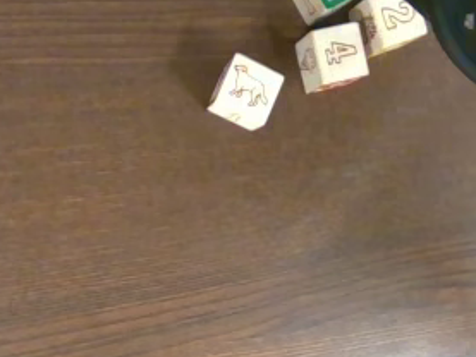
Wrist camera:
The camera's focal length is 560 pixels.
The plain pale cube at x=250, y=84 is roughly 1.2 inches across.
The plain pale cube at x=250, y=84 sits 11.9 inches from the camera.
